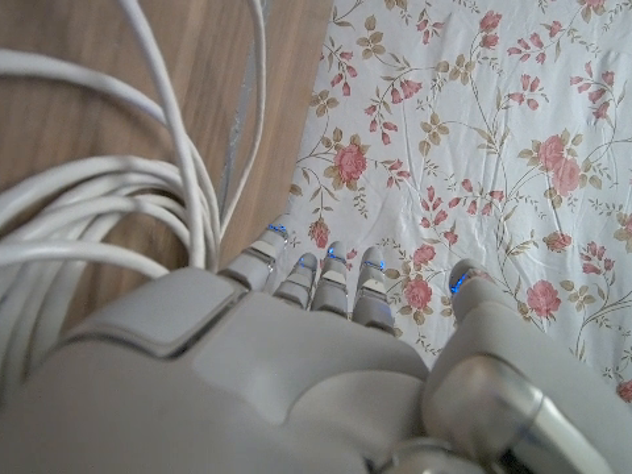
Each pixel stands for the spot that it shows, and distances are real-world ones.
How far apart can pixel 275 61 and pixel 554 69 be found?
1.674 ft

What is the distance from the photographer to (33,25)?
89 mm

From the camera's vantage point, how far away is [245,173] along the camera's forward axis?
0.243 meters

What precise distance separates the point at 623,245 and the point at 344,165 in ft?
1.686

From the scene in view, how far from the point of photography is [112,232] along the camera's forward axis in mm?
132

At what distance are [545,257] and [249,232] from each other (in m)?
0.507

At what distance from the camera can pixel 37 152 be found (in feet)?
0.318

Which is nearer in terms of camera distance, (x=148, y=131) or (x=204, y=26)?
(x=148, y=131)

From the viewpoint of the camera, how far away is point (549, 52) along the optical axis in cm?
48.2

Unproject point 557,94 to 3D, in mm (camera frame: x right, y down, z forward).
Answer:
(426, -232, 480)

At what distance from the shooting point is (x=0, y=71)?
0.082 metres

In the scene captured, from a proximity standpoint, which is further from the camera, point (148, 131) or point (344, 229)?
point (344, 229)

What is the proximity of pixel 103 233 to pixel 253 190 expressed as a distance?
7.70 inches

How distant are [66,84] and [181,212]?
70 millimetres

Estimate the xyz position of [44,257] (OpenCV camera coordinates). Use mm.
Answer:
(-70, 5, 84)

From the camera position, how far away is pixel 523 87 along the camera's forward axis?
1.592 feet

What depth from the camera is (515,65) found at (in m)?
0.487

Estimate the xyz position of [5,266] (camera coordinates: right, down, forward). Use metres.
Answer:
(-0.079, 0.007, 0.084)

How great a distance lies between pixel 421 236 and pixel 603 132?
36.5 cm

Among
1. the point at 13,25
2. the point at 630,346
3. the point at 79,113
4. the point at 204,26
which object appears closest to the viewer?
the point at 13,25

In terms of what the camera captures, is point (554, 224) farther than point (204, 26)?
Yes

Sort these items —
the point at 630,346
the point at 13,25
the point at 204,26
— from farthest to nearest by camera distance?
the point at 630,346 → the point at 204,26 → the point at 13,25

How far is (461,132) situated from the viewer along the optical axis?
49.3 cm
